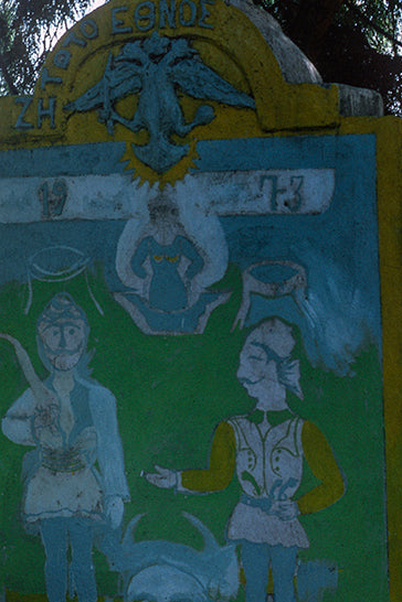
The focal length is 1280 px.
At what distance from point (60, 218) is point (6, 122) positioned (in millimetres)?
340

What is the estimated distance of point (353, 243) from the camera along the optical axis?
3358mm

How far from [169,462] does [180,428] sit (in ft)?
0.33

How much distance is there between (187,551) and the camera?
3.51 meters

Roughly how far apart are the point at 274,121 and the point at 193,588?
4.21 feet

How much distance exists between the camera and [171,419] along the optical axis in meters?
3.57

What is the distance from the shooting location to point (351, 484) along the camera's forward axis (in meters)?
3.34

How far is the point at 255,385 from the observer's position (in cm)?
345

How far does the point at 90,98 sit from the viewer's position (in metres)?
3.70

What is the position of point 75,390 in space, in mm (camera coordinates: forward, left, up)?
(3676, 359, -258)

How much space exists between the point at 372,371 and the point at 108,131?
1029 mm

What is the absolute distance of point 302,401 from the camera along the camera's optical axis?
3.40 meters

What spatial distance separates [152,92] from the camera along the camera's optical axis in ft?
11.8

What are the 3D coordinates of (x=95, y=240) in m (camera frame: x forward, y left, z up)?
(3.68, 0.30, 0.17)

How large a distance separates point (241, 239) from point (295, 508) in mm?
737

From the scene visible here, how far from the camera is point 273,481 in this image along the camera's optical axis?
11.2 ft

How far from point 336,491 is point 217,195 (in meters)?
0.86

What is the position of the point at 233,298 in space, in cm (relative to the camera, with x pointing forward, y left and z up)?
(349, -9, 1)
